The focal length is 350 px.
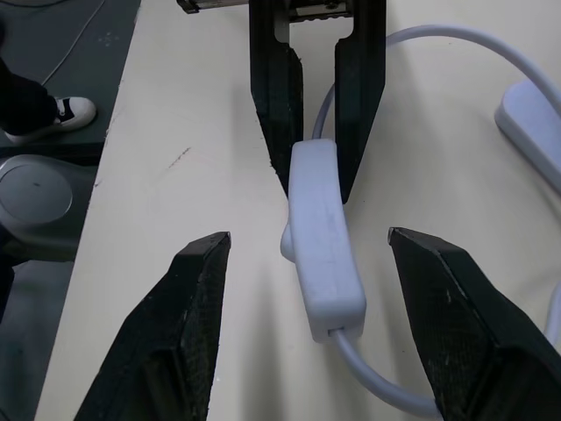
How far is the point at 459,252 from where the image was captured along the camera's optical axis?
0.252 ft

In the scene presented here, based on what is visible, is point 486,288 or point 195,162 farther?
point 195,162

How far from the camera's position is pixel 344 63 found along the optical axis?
110mm

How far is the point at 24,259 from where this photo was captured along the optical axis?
30.5 cm

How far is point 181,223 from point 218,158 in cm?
4.1

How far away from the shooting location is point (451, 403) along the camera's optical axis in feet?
0.229

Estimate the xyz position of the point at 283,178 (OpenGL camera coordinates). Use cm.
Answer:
(0.3, 1.1, -11.7)

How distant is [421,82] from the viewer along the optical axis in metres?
0.207

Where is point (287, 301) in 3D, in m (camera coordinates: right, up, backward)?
(0.005, -0.041, -0.157)

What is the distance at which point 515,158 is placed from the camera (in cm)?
18.7

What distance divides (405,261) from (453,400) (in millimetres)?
35

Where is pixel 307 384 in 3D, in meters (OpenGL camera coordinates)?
(0.013, -0.073, -0.144)

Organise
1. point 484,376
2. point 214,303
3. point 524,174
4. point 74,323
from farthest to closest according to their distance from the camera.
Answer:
point 524,174 > point 74,323 > point 214,303 > point 484,376

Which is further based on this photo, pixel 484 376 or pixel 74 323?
pixel 74 323

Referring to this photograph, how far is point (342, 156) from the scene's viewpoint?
0.113 metres

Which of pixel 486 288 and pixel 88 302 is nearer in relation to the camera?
pixel 486 288

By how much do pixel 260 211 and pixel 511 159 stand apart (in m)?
0.139

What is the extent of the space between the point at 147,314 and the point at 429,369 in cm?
6.5

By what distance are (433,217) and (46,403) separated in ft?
0.631

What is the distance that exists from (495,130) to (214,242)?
0.592 ft

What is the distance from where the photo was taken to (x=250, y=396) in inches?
5.57

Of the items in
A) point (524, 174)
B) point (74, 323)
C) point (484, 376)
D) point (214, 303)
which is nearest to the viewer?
point (484, 376)

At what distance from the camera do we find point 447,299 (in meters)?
0.071
